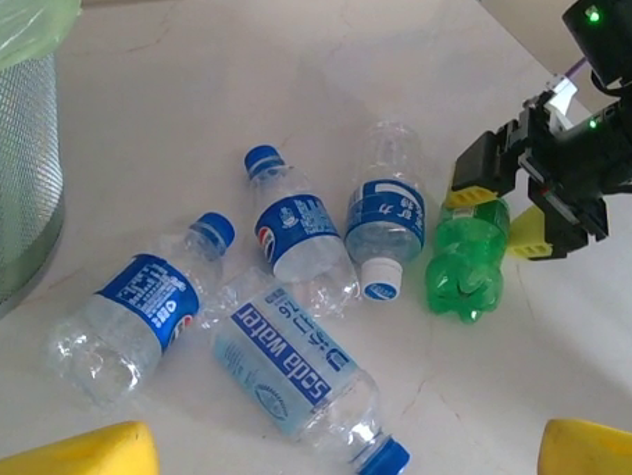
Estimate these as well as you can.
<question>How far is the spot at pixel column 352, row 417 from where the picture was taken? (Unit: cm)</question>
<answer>33.0</answer>
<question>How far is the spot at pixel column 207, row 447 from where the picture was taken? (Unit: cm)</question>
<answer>34.5</answer>
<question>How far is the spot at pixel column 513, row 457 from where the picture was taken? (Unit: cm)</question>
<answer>39.3</answer>
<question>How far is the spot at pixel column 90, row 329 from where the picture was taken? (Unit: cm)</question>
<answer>31.3</answer>
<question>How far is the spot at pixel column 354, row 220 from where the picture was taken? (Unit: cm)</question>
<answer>42.8</answer>
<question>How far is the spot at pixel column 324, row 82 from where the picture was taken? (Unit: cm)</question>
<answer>58.3</answer>
